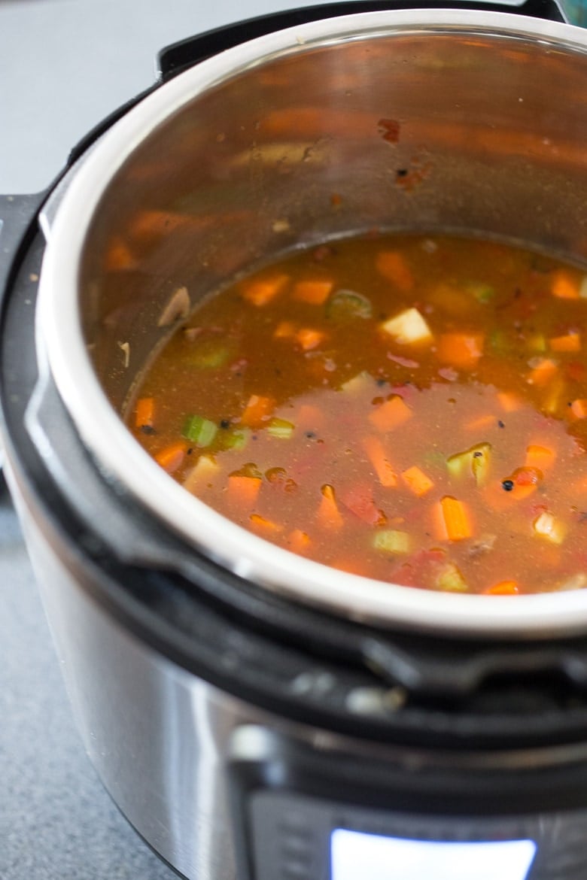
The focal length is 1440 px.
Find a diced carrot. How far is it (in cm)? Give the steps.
Location: (380, 461)
Endpoints: (368, 436), (391, 486)
Size in the image = sqrt((391 - 368)^2 + (486 - 436)^2) = 55 px
True size: about 2.0 cm
Depth = focal length * true size / size in the image = 1440 * 2.0 / 55 = 52.4 cm
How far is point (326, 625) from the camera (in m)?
0.37
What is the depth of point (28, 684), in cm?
53.7
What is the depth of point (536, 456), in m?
0.53
